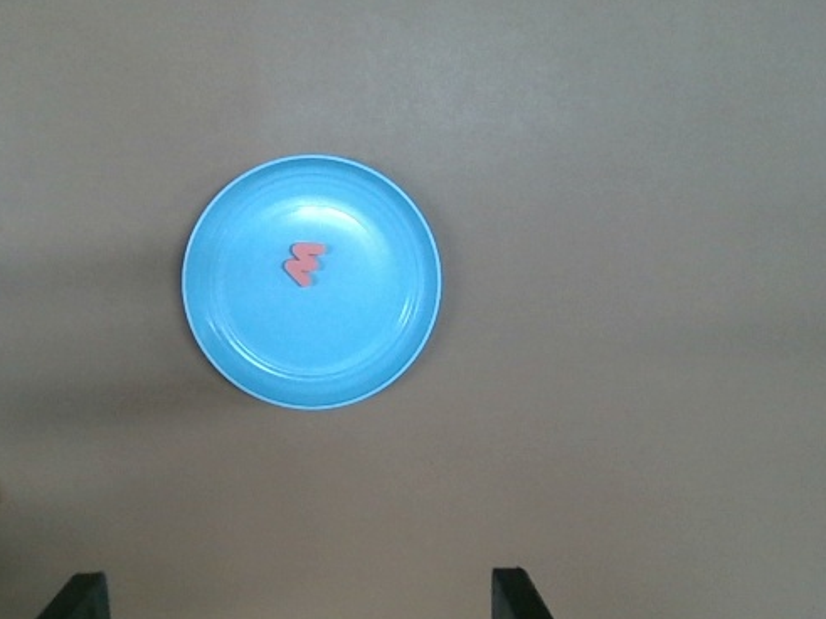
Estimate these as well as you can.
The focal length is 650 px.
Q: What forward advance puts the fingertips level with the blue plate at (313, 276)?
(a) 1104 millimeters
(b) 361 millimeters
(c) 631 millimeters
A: b
